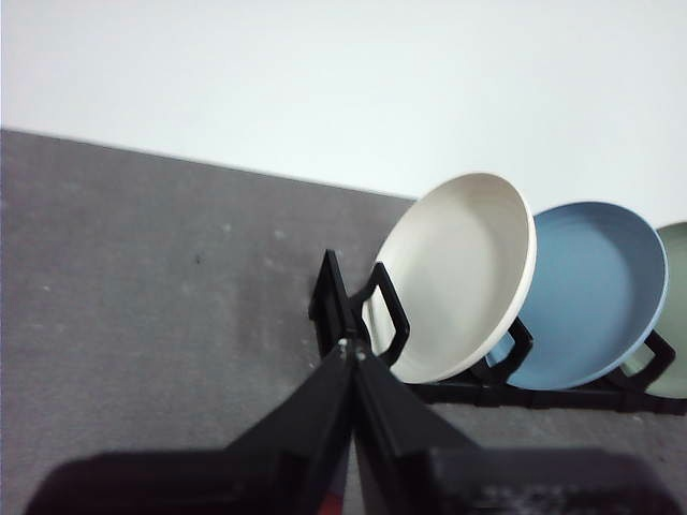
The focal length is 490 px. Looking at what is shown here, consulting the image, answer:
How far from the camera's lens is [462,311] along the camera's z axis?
1.392ft

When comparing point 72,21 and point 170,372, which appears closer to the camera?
point 170,372

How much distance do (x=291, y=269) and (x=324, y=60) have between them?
34.2 centimetres

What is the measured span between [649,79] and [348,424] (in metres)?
0.94

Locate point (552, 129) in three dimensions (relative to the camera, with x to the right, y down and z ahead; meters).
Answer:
(0.348, -0.224, 0.849)

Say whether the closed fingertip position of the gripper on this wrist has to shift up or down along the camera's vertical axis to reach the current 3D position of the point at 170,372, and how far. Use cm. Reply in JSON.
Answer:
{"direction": "down", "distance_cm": 6.5}

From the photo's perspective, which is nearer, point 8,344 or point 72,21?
point 8,344

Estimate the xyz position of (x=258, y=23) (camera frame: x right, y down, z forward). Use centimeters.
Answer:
(-12.9, -32.5, 67.6)

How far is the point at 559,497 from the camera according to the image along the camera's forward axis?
5.2cm

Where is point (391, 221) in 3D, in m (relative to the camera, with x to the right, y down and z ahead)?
(0.062, -0.057, 0.758)

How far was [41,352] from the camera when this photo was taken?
374 millimetres

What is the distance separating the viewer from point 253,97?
0.73 metres

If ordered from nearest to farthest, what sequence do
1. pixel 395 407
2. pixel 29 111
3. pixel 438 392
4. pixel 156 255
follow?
pixel 395 407
pixel 438 392
pixel 156 255
pixel 29 111

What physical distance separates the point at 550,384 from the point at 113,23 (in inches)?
26.72

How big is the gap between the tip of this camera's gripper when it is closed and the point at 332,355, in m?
0.01

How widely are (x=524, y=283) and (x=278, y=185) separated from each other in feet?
1.62

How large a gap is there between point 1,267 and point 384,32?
0.57 metres

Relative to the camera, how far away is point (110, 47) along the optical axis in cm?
65.8

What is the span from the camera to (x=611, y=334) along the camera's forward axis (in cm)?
42.4

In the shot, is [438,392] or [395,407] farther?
[438,392]

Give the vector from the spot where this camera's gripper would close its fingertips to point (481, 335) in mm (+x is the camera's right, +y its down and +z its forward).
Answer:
(102, 33, 249)

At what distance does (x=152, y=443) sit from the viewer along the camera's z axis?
336 millimetres

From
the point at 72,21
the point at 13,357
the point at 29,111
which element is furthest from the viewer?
the point at 29,111

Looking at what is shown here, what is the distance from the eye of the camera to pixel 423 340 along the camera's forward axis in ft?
1.46

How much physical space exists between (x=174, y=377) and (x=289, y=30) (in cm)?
51.5

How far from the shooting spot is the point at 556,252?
20.24 inches

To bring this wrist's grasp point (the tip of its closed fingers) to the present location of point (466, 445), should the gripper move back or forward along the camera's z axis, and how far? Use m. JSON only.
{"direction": "back", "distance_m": 0.054}
